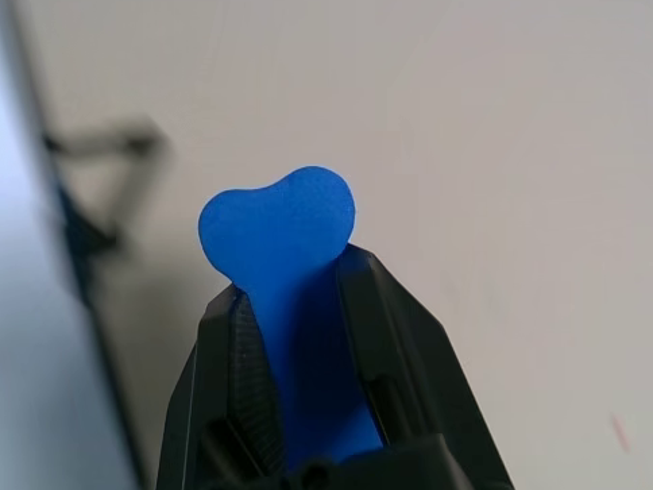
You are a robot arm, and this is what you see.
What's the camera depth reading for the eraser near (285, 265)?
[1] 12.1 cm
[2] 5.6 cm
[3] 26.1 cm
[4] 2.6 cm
[1] 12.1 cm
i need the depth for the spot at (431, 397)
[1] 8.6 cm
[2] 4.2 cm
[1] 8.6 cm
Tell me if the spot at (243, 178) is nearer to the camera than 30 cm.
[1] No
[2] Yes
[2] Yes
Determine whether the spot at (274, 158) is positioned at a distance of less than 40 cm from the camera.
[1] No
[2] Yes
[2] Yes
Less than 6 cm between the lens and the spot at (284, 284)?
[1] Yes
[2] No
[2] No
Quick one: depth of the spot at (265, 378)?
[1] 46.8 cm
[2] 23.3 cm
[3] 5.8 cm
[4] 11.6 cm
[4] 11.6 cm
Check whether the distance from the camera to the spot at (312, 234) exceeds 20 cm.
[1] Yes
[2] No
[2] No
